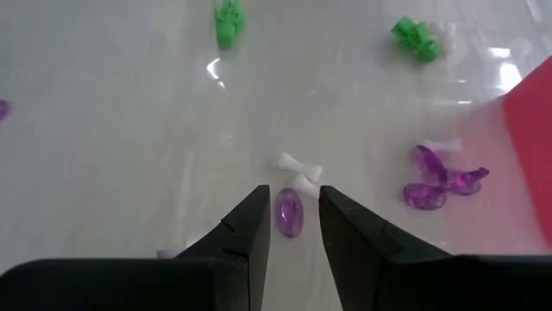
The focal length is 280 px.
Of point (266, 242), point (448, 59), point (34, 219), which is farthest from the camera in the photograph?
point (448, 59)

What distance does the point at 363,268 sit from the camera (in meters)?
0.069

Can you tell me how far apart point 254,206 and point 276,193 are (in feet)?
0.194

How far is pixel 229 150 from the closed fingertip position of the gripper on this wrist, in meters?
0.057

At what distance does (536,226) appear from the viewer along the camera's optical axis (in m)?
0.154

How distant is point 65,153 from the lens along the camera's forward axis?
0.459 feet

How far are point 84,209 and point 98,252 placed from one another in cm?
2.2

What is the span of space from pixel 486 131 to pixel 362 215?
5.75 inches

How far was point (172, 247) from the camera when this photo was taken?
0.424ft

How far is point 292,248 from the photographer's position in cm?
13.5

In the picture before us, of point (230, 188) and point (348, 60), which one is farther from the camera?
point (348, 60)

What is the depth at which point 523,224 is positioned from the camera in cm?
15.4

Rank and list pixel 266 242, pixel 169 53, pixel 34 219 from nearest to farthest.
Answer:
pixel 266 242, pixel 34 219, pixel 169 53

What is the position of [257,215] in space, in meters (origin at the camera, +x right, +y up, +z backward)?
(-0.005, -0.017, -0.079)

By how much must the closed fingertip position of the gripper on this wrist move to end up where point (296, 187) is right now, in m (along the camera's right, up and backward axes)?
(0.001, 0.001, -0.037)

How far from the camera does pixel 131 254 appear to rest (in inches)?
4.97

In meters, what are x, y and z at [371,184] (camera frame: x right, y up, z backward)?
(0.052, -0.017, -0.152)

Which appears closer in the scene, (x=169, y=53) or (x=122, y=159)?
(x=122, y=159)

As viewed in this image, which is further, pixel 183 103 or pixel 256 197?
pixel 183 103

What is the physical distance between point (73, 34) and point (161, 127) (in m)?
0.084

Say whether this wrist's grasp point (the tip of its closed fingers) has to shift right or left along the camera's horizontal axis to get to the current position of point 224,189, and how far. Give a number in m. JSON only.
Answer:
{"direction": "left", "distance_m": 0.036}

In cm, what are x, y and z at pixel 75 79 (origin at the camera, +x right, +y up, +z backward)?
(-11.1, 4.2, -15.6)

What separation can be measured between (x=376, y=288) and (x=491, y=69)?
8.02 inches

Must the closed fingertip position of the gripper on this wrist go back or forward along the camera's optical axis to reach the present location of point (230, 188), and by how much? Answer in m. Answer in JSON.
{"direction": "forward", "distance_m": 0.034}

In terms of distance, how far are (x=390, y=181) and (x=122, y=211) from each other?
13.8 cm

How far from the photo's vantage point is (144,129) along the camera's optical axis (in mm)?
149

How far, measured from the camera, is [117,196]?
13.5 cm
